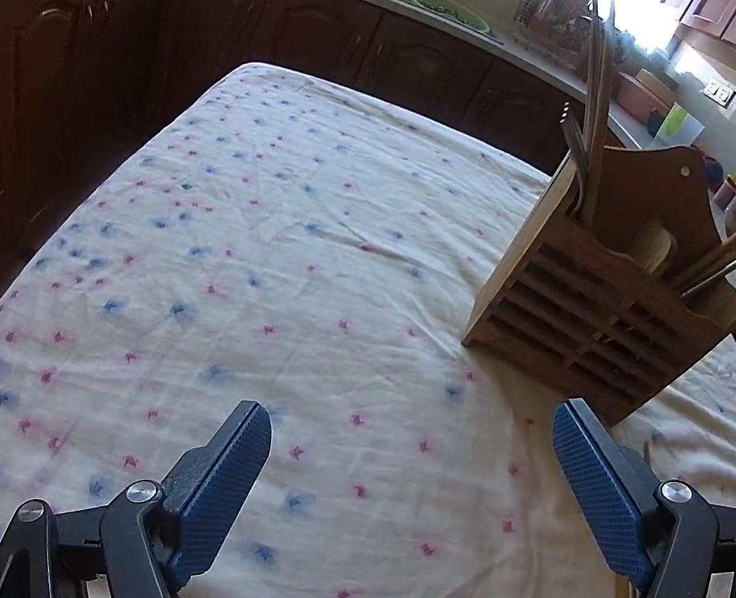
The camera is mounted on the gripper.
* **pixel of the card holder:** card holder not found
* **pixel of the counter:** (288, 264)
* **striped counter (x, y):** no striped counter visible
